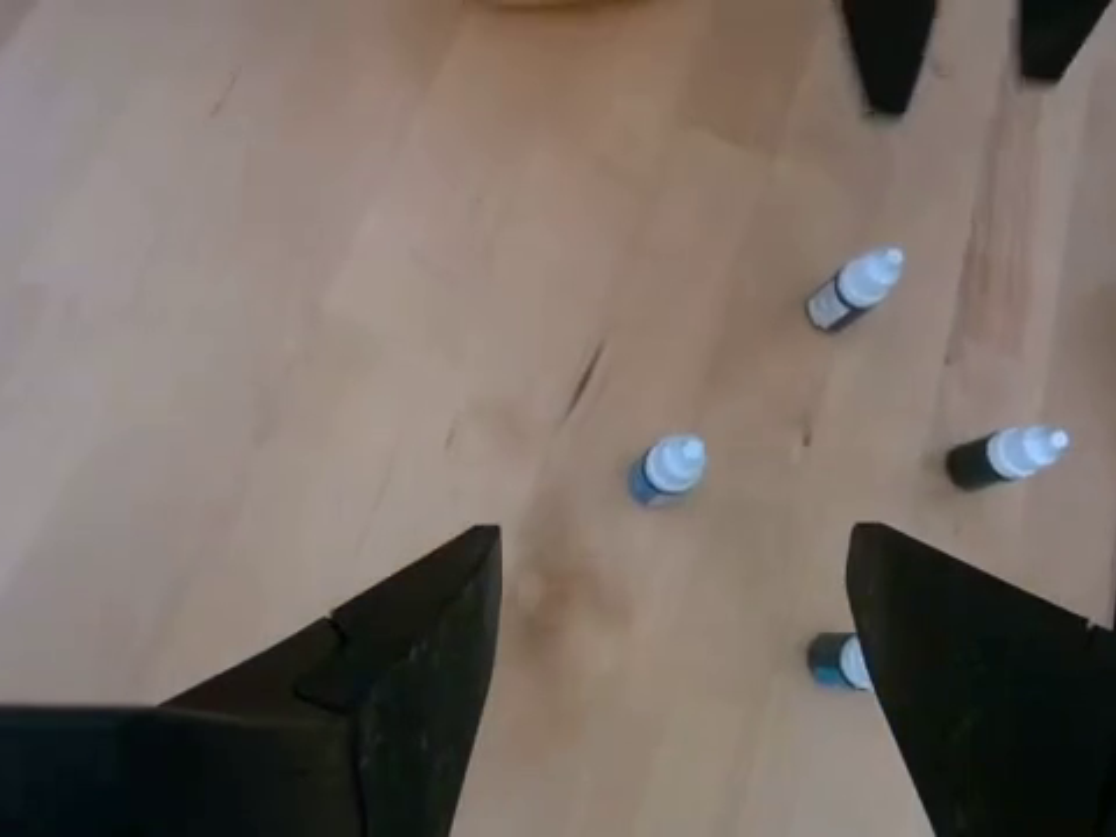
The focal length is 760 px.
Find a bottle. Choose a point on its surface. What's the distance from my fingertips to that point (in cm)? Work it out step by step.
Where the fingertips would meet: at (653, 558), depth ≈ 11.0 cm
Bottle: at (863, 282), depth ≈ 27.1 cm
Ahead = object depth − fingertip depth = 27.1 − 11.0 = 16.1 cm
Right of the fingertips ≈ 9.1 cm
Down from the fingertips ≈ -7.1 cm
Straight-line distance = √(ahead² + right² + down²) = √(16.1² + 9.1² + (-7.1)²) = 19.8 cm
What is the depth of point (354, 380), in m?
0.262
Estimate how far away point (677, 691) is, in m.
0.257
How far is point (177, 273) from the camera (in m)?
0.259
